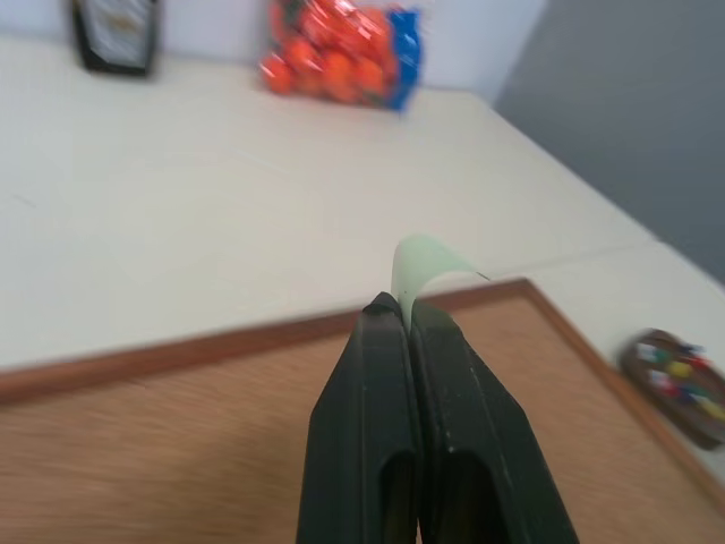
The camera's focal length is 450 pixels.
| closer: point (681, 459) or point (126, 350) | point (126, 350) |
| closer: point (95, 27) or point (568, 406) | point (568, 406) |
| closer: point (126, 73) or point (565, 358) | point (565, 358) |
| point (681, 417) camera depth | 30.9cm |
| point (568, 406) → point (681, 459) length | 7.7cm |
